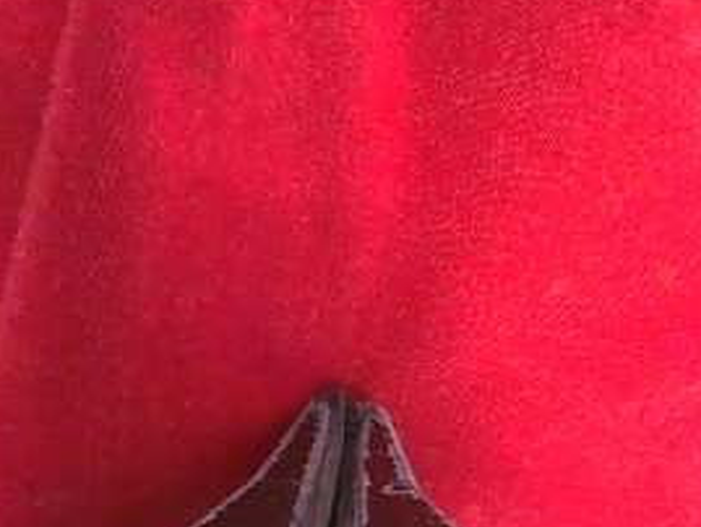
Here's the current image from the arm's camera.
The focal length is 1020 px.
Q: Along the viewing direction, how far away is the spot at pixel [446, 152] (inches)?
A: About 5.6 inches from the camera.
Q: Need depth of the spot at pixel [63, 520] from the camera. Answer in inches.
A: 5.3 inches.
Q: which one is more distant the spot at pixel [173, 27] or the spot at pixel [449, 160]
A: The spot at pixel [449, 160] is farther.
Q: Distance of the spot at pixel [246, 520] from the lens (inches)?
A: Roughly 3.8 inches from the viewpoint.
